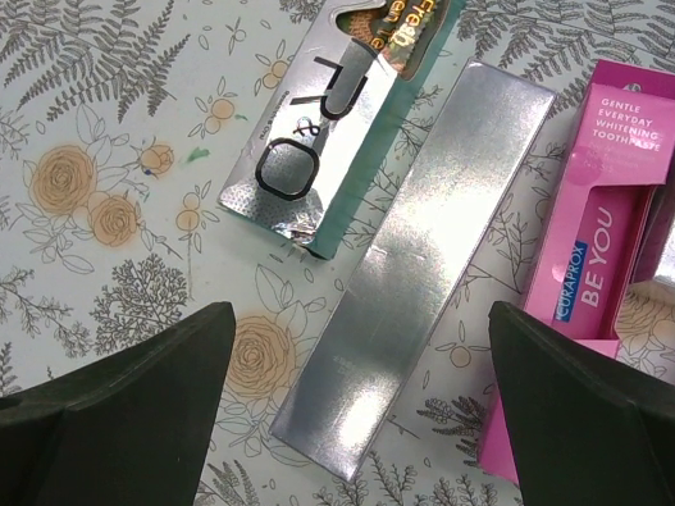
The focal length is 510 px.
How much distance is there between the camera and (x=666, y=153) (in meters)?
0.184

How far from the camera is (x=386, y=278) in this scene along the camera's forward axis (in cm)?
19.1

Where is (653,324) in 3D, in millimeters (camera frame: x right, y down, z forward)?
(135, 31, 207)

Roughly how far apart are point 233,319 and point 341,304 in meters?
0.051

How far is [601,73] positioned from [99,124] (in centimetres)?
25.4

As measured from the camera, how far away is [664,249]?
6.74 inches

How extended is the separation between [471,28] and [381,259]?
0.132m

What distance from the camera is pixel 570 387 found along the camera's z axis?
8.8cm

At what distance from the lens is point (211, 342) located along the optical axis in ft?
0.430

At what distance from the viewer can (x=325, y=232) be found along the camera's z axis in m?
0.215

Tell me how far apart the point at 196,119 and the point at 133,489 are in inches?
8.46

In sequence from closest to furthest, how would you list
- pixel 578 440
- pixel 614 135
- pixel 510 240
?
pixel 578 440 → pixel 614 135 → pixel 510 240

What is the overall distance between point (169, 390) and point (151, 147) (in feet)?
0.653

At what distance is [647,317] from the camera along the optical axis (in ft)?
0.681

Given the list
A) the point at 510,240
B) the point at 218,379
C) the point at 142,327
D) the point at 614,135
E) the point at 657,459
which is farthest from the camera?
the point at 142,327

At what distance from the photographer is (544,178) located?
0.224 metres

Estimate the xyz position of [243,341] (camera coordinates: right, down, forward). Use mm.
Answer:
(-45, 43, 247)

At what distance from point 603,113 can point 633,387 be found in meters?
0.146

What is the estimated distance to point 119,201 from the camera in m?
0.272

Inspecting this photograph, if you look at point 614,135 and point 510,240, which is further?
point 510,240

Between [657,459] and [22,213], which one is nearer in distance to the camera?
[657,459]

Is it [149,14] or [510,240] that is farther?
[149,14]

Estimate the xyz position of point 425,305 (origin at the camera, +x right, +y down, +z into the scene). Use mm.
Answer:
(33, 20, 187)
